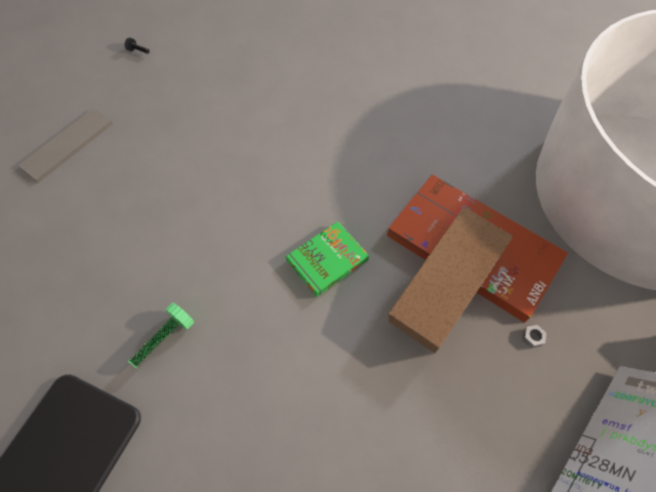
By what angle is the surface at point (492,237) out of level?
12 deg.

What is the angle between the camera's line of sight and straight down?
28 deg.

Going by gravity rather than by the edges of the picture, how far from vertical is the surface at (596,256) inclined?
8 deg.

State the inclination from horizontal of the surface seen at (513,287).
0 deg.

